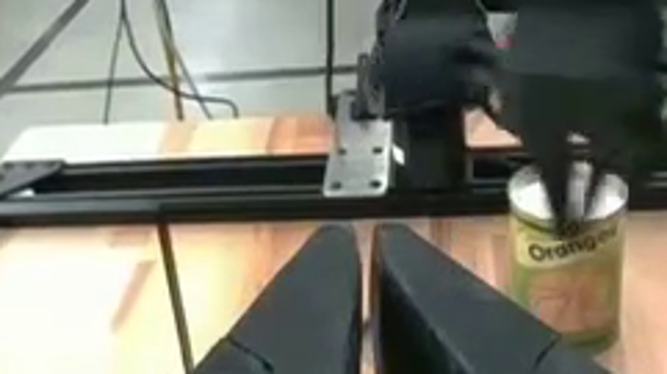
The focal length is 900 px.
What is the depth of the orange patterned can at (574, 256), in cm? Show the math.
Actual size ≈ 6.1 cm
Opposite edges: (513, 256), (621, 256)
Apparent size = 621 − 513 = 108 px
Distance = focal length × actual size / apparent size = 900 × 6.1 / 108 = 50.8 cm
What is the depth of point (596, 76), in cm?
36.0
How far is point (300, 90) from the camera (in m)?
2.792
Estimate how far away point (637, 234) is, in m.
0.636
